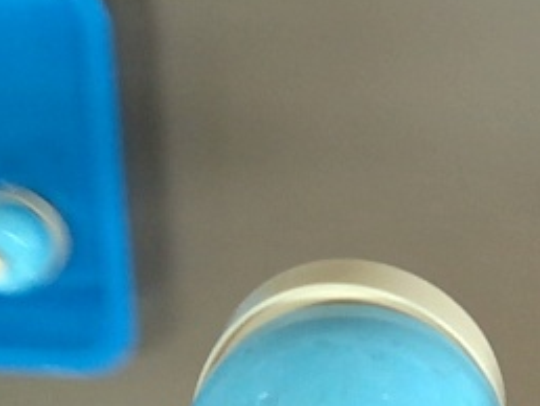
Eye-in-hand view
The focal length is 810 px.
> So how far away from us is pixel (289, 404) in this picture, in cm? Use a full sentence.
The z-distance from the camera to pixel (289, 404) is 13.3 cm.
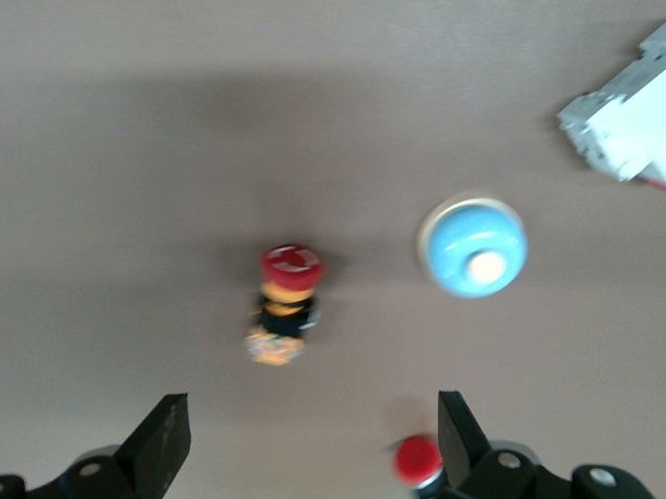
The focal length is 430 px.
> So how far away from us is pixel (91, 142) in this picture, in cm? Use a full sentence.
The z-distance from the camera to pixel (91, 142) is 26.2 cm.
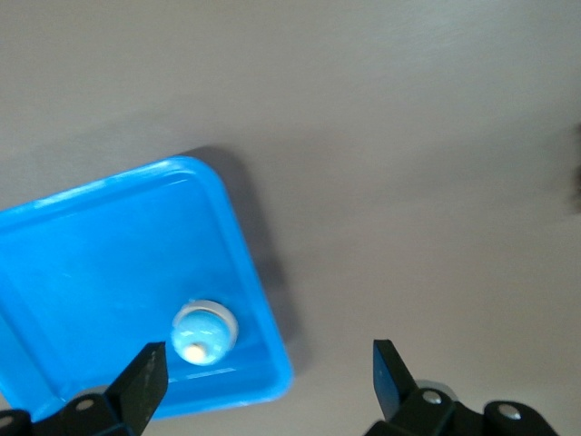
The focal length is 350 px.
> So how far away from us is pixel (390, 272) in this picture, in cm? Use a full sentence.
The z-distance from the camera to pixel (390, 272) is 33.7 cm.
